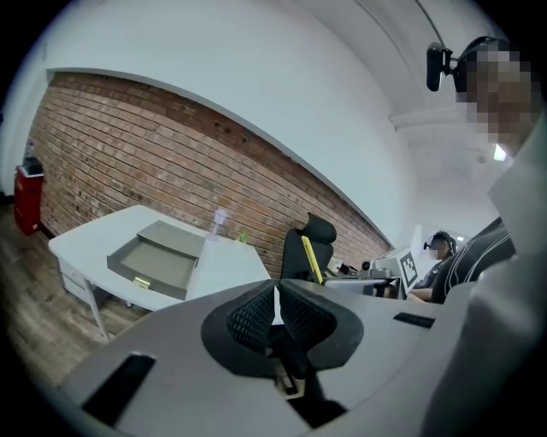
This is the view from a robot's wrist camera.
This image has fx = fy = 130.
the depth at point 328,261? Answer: Roughly 991 mm from the viewpoint.
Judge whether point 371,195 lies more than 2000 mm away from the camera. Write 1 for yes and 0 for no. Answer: 0
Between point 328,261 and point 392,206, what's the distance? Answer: That's roughly 1403 mm.
